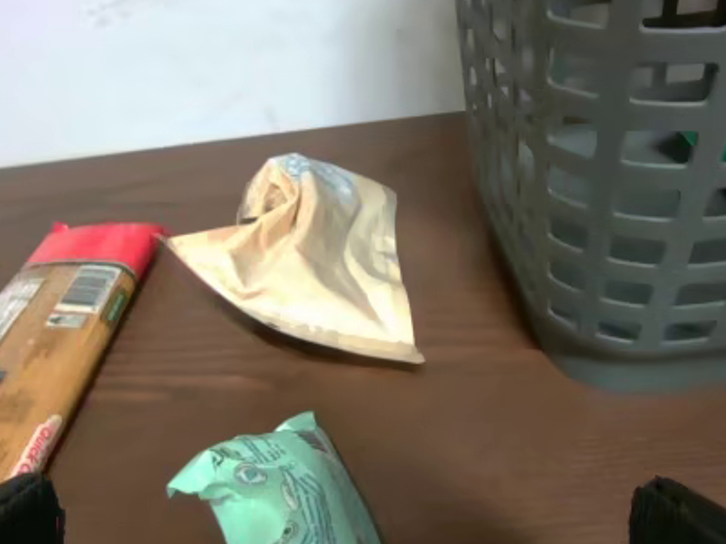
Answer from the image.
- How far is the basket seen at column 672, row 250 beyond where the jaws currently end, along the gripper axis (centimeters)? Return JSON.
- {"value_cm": 14.3}
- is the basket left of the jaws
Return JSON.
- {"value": false}
